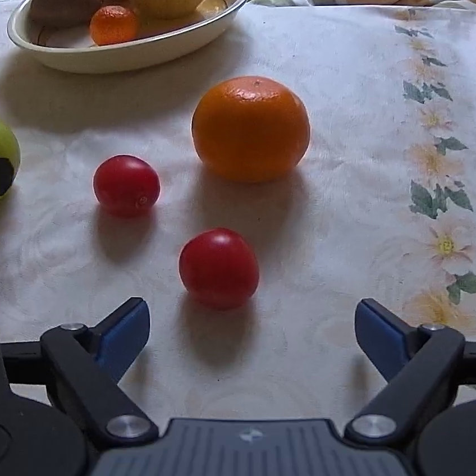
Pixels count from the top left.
When pixel columns are numbered from the right, which object has the smaller column index, the large orange seen at x=251, y=125 or the kiwi seen at x=67, y=1?

the large orange

If this photo were printed on thin paper and viewed from the back against a light, which side would the kiwi seen at x=67, y=1 be on, right or left?

right

If you crop this photo a little at a time from the bottom edge, which of the large orange seen at x=251, y=125 or the kiwi seen at x=67, y=1 gets cut off first?

the large orange

